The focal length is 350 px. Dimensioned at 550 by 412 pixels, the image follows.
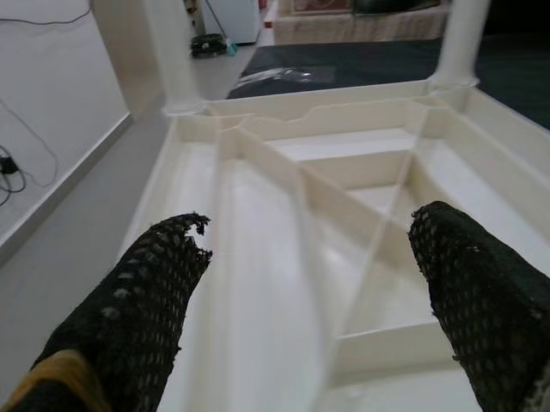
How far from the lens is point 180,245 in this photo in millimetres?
88

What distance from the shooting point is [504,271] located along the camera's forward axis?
0.065 m

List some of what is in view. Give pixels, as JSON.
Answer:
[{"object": "ribs", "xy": [344, 198]}]

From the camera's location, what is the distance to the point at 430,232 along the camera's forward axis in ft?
0.289

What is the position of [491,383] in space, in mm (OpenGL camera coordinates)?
(41, -34, -65)

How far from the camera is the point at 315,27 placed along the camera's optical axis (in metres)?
0.896

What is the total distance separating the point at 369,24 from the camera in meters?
0.886

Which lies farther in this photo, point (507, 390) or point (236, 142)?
point (236, 142)

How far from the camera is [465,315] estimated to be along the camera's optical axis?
7.2 cm

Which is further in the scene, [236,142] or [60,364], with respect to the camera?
[236,142]

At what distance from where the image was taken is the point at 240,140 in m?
0.315

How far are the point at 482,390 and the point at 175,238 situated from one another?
0.244 feet

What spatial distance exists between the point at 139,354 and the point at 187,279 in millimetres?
27

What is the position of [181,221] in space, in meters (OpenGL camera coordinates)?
(-0.025, -0.005, -0.094)

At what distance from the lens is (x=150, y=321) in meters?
0.067

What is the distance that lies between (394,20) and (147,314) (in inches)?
39.60

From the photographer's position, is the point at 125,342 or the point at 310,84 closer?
the point at 125,342

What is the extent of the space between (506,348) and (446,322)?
0.019 metres
